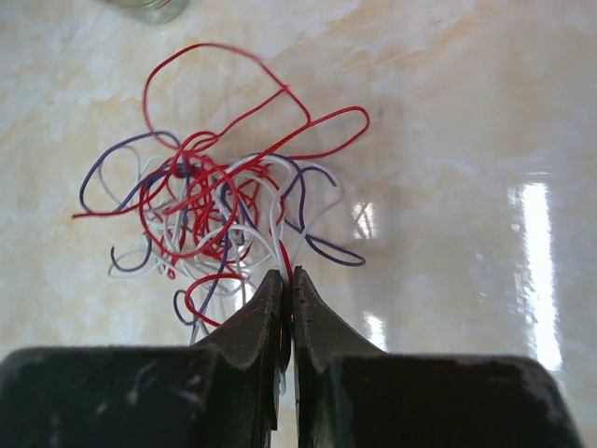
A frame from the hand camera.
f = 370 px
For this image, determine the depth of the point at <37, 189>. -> about 11.6 in
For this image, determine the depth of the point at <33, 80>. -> about 11.4 in
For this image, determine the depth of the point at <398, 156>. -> about 7.5 in
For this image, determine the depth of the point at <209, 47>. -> about 9.0 in
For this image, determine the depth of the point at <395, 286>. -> about 7.7 in
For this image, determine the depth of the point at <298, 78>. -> about 8.2 in
